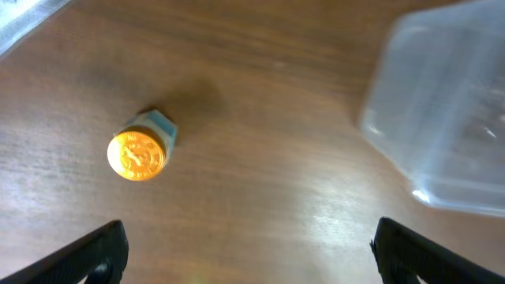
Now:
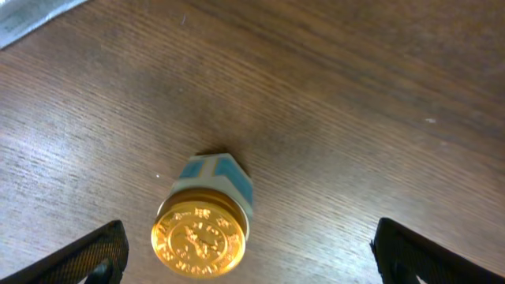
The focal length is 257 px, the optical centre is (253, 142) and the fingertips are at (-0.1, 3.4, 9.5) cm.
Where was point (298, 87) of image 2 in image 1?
[190, 59]
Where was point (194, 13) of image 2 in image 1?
[109, 24]
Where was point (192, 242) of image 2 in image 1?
[132, 157]
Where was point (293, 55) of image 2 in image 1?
[181, 39]
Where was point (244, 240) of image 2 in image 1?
[163, 153]
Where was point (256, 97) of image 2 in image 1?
[165, 70]
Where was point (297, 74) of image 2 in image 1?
[187, 50]
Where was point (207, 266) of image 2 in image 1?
[145, 171]
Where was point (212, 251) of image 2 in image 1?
[145, 161]
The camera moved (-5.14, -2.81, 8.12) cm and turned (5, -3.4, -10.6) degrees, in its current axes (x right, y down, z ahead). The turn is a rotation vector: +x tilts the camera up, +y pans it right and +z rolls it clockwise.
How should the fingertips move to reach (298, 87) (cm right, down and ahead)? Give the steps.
Match in image 1: (190, 59)
Lens distortion: small
With the camera's turn undone = (190, 59) rotated by (-5, 3.4, 10.6) degrees = (221, 75)
Shift in x = 221 - 298 = -77 px
Pixels from centre = 221 - 253 = -32 px
Depth = (focal length × move right - pixels from centre × move ahead) / shift = (257 × (-5.14) - (-32) × 8.12) / (-77) = (-1320.98 - (-259.84)) / (-77) = -1061.14 / (-77) = 13.8 cm
Right of the camera = (x - centre x) × depth / focal length = (298 - 253) × 13.8 / 257 = 2.4 cm
Down from the camera = (y - centre y) × depth / focal length = (87 - 142) × 13.8 / 257 = -3.0 cm
Offset = (right, down, depth) - fingertips = (2.4, -3.0, 13.8) - (-0.1, 3.4, 9.5) = (2.5, -6.4, 4.3) cm
Between the fingers? no
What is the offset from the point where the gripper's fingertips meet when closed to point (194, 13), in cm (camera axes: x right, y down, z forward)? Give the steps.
Match in image 1: (109, 24)
Lens distortion: small
With the camera's turn undone = (109, 24) rotated by (-5, 3.4, 10.6) degrees = (154, 32)
Shift in x = 154 - 194 = -40 px
Pixels from centre = 154 - 253 = -99 px
Depth = (focal length × move right - pixels from centre × move ahead) / shift = (257 × (-5.14) - (-99) × 8.12) / (-40) = (-1320.98 - (-803.88)) / (-40) = -517.1 / (-40) = 12.9 cm
Right of the camera = (x - centre x) × depth / focal length = (194 - 253) × 12.9 / 257 = -3.0 cm
Down from the camera = (y - centre y) × depth / focal length = (13 - 142) × 12.9 / 257 = -6.5 cm
Offset = (right, down, depth) - fingertips = (-3.0, -6.5, 12.9) - (-0.1, 3.4, 9.5) = (-2.9, -9.9, 3.4) cm
Between the fingers? no
